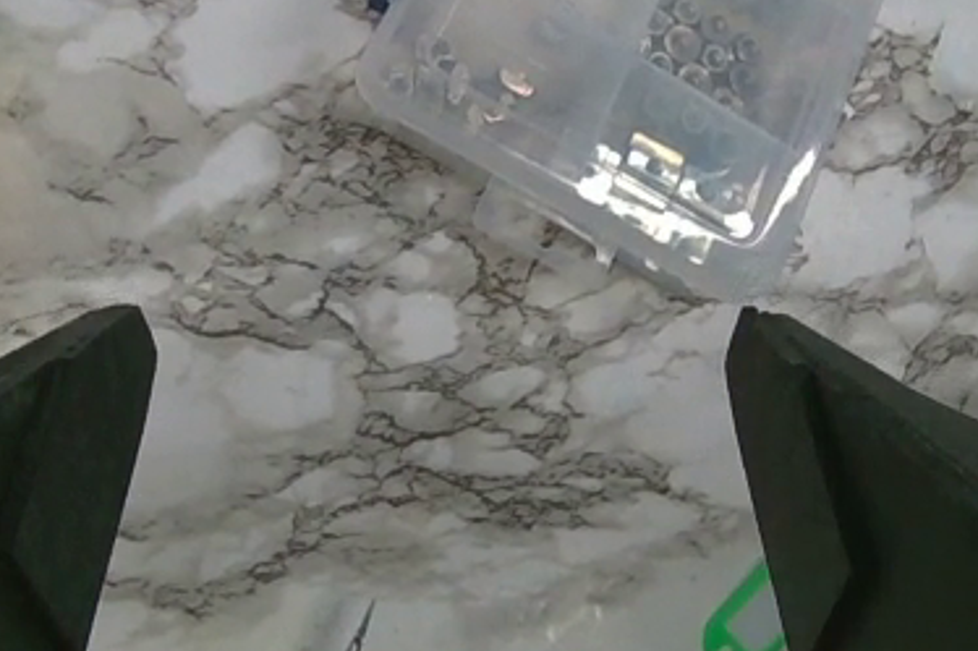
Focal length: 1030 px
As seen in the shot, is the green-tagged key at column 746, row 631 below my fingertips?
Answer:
Yes.
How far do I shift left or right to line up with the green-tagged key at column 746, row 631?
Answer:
Right by 9.0 centimetres.
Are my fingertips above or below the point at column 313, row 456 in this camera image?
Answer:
Above.
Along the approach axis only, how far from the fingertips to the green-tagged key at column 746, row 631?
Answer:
Approx. 2.3 centimetres.
